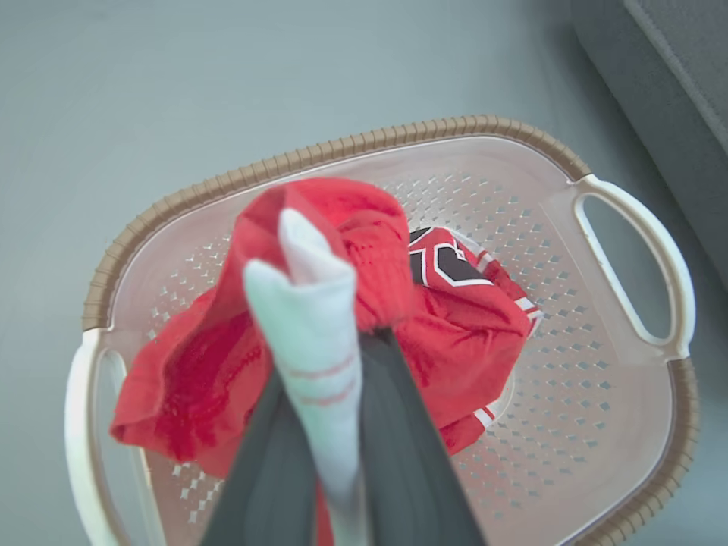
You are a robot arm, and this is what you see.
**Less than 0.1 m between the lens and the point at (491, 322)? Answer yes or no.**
No

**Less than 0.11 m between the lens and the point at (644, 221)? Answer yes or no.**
No

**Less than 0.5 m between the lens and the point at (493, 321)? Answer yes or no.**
Yes

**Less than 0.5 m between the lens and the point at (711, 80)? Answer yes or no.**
Yes

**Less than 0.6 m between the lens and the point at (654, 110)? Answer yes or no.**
Yes

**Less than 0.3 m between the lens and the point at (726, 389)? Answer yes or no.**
No

